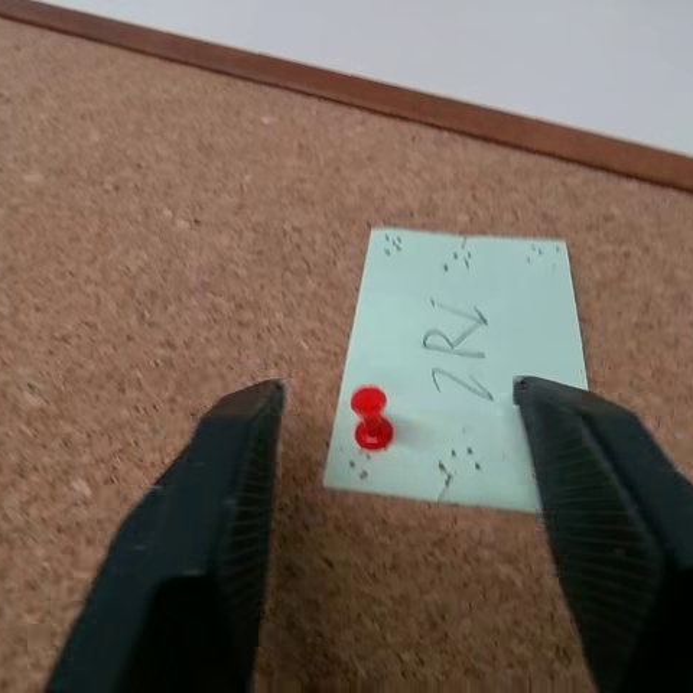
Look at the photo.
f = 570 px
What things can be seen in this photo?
A red pushpin, a pale green note with handwriting, a cork board with a brown wooden edge, and two black gripper fingers.
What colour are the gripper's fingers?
black
Estimate the green note at pixel (465, 364)'s real width, not how big it looks in the image.
2.0 inches
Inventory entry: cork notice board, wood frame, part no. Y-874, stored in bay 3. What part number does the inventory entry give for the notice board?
Y-874
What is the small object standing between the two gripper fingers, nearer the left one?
a pushpin
